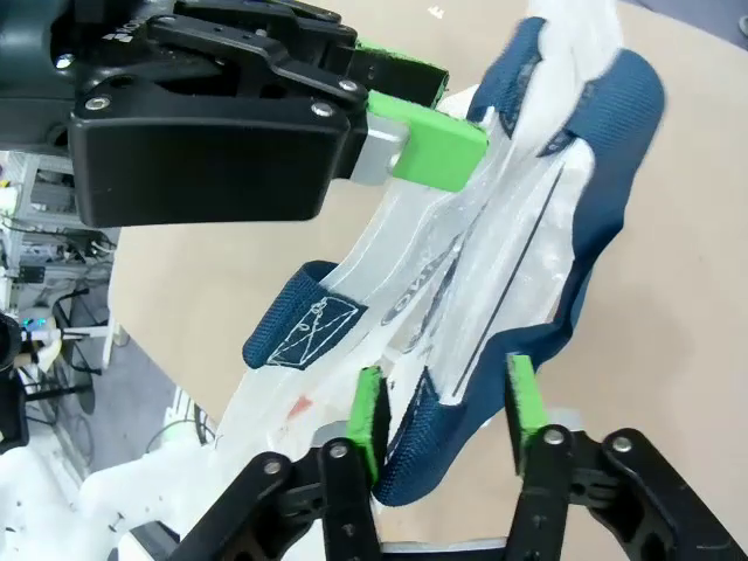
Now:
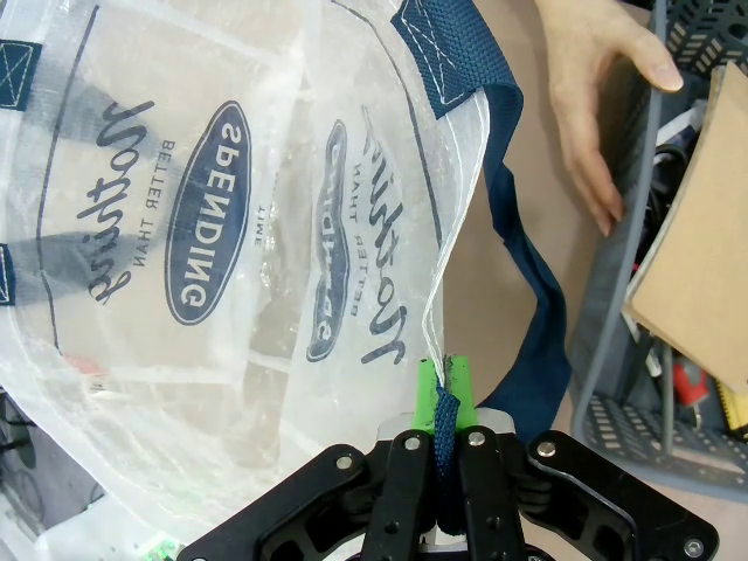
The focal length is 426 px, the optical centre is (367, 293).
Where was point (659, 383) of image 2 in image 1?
hidden
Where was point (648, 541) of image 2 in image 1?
on the gripper
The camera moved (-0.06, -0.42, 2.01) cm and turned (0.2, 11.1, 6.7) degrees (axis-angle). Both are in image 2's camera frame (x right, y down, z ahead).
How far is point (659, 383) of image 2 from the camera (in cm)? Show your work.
Same point in image 1: hidden, so can't triangulate
Depth ≈ 26.3 cm
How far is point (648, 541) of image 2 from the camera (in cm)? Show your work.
Same point in image 1: it moves with the camera, so can't triangulate
Depth ≈ 5.8 cm
